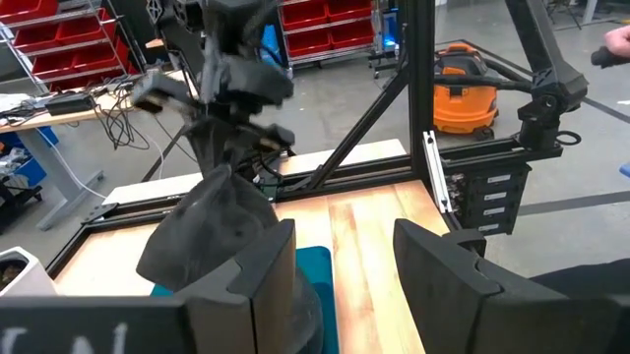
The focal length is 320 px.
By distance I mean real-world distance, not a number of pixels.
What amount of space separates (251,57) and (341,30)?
15.475 ft

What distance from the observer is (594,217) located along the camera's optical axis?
1624 millimetres

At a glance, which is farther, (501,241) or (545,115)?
(501,241)

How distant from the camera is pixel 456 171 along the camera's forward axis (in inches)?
25.82

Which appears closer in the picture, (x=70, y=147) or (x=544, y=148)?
(x=544, y=148)

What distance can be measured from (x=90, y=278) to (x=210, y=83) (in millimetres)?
494

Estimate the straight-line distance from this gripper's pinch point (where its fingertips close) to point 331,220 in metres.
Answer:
0.507

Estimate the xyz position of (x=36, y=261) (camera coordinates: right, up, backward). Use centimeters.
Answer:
(-37.9, -10.9, -42.5)

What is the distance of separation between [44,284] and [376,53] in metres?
4.736

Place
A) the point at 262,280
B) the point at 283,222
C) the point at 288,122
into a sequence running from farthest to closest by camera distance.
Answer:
the point at 288,122 > the point at 283,222 > the point at 262,280

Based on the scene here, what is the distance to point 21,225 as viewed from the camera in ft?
8.010

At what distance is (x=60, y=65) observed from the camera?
4.323 m

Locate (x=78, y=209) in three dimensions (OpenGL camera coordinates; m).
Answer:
(-1.927, -0.235, -2.538)

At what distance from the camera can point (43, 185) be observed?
9.713 ft

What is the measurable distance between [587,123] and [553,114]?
7.933ft

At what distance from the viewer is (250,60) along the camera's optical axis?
331 mm

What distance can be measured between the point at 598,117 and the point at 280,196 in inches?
114.37

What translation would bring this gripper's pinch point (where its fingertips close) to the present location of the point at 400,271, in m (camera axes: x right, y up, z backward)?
(0.015, -0.009, 0.011)

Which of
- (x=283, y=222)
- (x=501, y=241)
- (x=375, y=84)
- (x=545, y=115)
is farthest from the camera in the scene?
(x=375, y=84)

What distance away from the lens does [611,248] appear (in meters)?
1.463

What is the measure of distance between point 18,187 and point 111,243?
115.08 inches

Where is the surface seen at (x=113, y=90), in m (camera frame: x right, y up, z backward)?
(-1.343, 0.591, -2.077)

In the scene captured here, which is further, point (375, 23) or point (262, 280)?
point (375, 23)

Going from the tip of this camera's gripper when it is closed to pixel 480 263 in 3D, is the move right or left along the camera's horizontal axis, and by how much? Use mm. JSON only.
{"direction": "right", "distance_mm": 27}

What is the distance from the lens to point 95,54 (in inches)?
171.71

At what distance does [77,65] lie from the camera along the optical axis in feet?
14.122

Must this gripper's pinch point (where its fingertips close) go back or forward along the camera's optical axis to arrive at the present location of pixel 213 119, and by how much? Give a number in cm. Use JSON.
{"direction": "forward", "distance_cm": 21.5}
